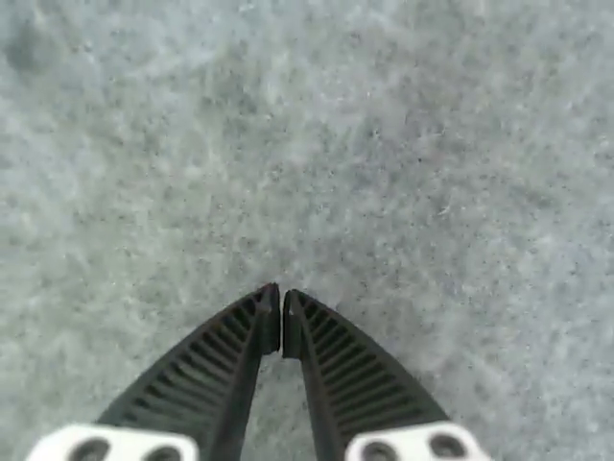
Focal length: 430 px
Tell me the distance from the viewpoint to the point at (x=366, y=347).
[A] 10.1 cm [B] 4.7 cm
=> [A]
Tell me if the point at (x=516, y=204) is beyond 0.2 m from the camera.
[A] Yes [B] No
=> [B]
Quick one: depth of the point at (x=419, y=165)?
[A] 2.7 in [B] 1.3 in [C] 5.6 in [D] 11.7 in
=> [C]
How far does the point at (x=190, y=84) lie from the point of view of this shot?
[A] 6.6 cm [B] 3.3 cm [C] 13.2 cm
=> [C]
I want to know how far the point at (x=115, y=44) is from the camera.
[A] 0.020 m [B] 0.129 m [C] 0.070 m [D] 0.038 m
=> [B]
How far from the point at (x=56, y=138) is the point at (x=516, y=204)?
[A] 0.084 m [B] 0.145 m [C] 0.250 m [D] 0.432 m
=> [B]
